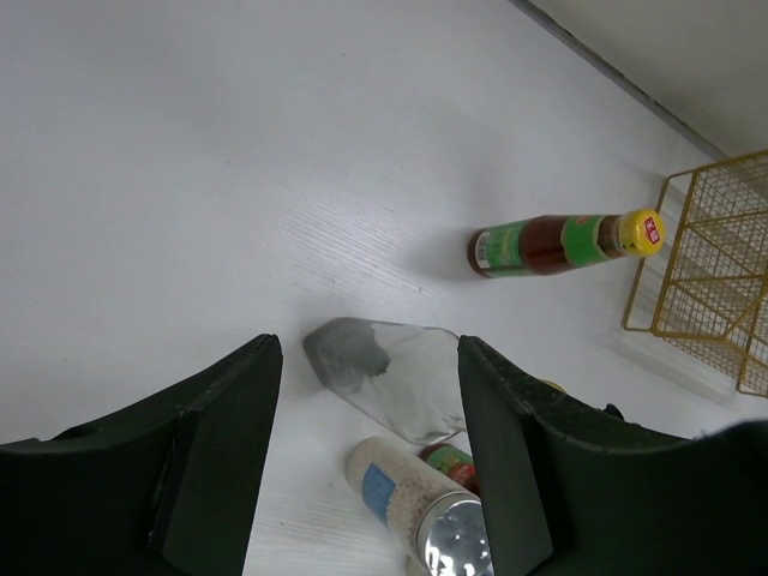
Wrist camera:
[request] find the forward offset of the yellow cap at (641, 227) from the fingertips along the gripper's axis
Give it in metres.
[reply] 0.153 metres
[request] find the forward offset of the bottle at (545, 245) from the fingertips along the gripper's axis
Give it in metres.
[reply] 0.189 metres
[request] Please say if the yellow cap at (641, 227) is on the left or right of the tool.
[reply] right
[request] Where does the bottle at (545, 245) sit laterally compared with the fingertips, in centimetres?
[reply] 13.5 centimetres to the right
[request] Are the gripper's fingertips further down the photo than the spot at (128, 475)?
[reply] no
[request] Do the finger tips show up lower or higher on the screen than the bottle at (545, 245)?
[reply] lower
